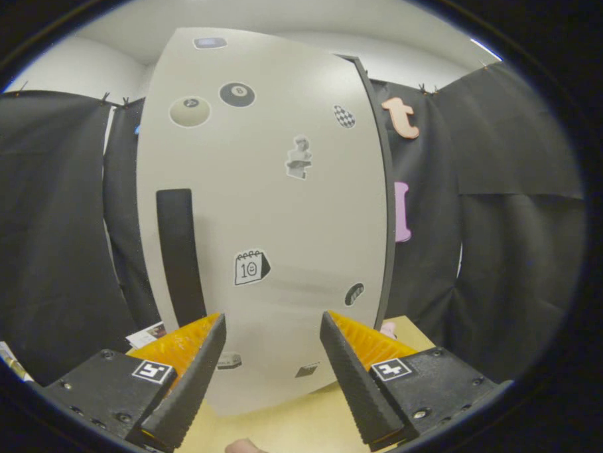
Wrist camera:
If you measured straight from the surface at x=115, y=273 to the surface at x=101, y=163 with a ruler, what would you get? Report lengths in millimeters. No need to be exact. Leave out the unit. 661
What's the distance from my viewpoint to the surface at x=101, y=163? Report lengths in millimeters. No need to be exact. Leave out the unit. 688
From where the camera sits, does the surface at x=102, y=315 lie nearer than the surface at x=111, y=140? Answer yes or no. Yes
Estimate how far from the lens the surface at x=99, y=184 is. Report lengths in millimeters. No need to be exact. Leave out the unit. 690
